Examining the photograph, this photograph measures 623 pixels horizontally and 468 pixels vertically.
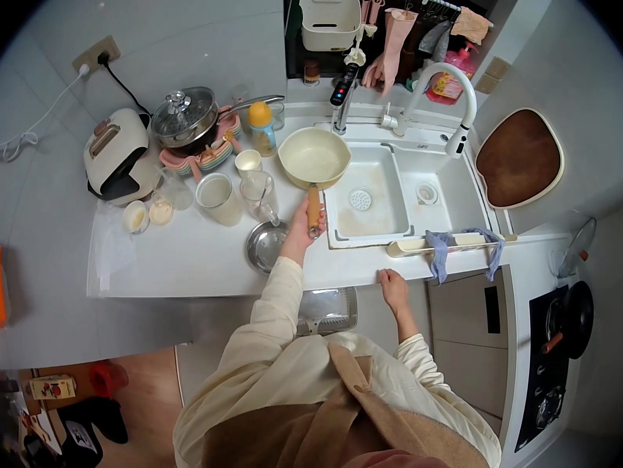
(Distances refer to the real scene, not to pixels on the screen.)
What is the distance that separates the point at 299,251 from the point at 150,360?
132.8 cm

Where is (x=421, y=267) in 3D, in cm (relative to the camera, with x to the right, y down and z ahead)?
(30.6, 8.9, 61.6)

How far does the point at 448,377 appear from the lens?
3.806ft

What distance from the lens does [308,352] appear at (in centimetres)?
31.6

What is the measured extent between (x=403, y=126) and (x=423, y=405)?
781mm

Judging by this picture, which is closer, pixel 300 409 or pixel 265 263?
pixel 300 409

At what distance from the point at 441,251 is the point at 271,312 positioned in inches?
17.84

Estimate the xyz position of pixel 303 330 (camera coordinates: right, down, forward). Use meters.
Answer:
(-0.024, 0.283, 0.666)

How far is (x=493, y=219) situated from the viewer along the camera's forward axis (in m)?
0.682

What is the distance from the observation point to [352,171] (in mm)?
825

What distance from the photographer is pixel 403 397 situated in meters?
0.236

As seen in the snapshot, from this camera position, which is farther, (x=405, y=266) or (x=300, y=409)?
(x=405, y=266)

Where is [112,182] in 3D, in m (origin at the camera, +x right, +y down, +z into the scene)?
(-0.544, -0.154, 0.477)

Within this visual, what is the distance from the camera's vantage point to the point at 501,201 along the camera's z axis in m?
0.644

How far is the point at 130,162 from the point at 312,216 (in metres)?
0.512

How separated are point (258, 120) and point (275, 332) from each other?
0.488 meters

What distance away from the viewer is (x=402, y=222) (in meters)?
0.768

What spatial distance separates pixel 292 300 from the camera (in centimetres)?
43.2

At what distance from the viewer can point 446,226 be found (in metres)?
0.868

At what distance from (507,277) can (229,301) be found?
1.473m

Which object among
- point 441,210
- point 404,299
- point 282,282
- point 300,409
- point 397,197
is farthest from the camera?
point 441,210

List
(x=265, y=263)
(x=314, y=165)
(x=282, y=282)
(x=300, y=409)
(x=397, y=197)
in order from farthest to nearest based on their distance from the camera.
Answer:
(x=397, y=197) → (x=314, y=165) → (x=265, y=263) → (x=282, y=282) → (x=300, y=409)

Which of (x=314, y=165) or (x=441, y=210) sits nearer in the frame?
(x=314, y=165)
